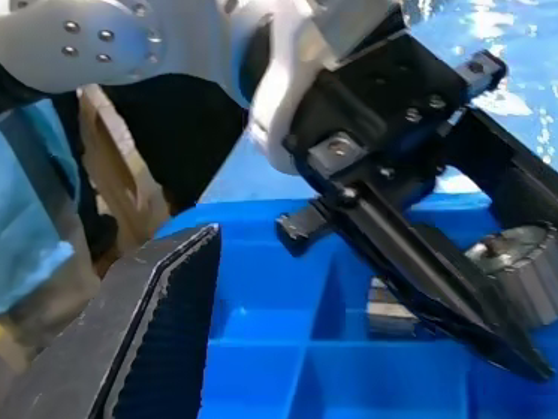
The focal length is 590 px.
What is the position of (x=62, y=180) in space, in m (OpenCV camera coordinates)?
(-0.310, -0.042, 0.869)

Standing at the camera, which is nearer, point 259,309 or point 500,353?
point 500,353

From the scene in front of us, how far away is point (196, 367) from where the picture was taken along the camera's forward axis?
8.9 cm

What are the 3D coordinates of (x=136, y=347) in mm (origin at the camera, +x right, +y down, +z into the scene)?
(-16, 16, 70)

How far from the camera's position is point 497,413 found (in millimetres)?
189

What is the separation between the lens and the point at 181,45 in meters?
0.218

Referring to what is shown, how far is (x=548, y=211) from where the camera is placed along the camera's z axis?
17.9 centimetres

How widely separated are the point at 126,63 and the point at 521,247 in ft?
0.508

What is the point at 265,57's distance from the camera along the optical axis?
19.6 cm

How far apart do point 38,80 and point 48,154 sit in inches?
25.37

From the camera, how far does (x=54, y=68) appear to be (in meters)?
0.228

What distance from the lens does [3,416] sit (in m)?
0.064

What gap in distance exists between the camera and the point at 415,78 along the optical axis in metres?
0.176

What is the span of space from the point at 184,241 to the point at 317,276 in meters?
0.147

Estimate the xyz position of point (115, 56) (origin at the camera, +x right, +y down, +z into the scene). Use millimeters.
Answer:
(-60, -57, 220)

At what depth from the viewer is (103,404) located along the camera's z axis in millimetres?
64

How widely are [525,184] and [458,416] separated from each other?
8.1 cm

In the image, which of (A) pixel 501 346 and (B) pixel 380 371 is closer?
(A) pixel 501 346

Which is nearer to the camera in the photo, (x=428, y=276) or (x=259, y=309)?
(x=428, y=276)

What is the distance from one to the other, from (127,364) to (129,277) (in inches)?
0.63
